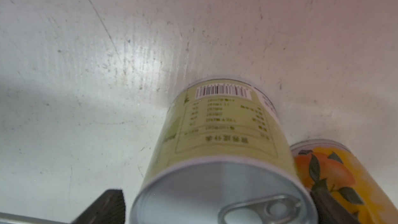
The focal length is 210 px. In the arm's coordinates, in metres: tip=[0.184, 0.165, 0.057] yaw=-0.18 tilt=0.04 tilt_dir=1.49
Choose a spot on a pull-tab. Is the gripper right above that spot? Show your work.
Pull-tab: pixel (258, 216)
Going straight down, the gripper lands at: (222, 203)
Error right in the image ≈ 0.014 m
Error up in the image ≈ 0.010 m (as if seen from straight overhead; perspective puts the point's pixel below the landing spot)
Image right, in the arm's axes = (cos(yaw), sin(yaw)) = (cos(-0.18), sin(-0.18)) = (0.984, -0.179)
Image up, in the arm's axes = (-sin(yaw), cos(yaw)) = (0.179, 0.984)
Move = error right · image right + error up · image up = 0.014 · (0.984, -0.179) + 0.010 · (0.179, 0.984) = (0.016, 0.007) m
New position = tip + move = (0.184, 0.165) + (0.016, 0.007) = (0.200, 0.172) m
Length of the move = √(0.016² + 0.007²) = 0.017 m
Lined up (within 0.02 m)? 0.017 < 0.02, so yes
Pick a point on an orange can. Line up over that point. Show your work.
Orange can: pixel (354, 188)
Going straight down, the gripper lands at: (222, 203)
Error right in the image ≈ 0.070 m
Error up in the image ≈ -0.009 m (as if seen from straight overhead; perspective puts the point's pixel above the landing spot)
Image right, in the arm's axes = (cos(yaw), sin(yaw)) = (cos(-0.18), sin(-0.18)) = (0.984, -0.179)
Image up, in the arm's axes = (-sin(yaw), cos(yaw)) = (0.179, 0.984)
Move = error right · image right + error up · image up = 0.070 · (0.984, -0.179) + (-0.009) · (0.179, 0.984) = (0.067, -0.021) m
New position = tip + move = (0.184, 0.165) + (0.067, -0.021) = (0.251, 0.144) m
Length of the move = √(0.067² + (-0.021)²) = 0.070 m
Lined up already (within 0.02 m)? 0.070 ≥ 0.02, so no
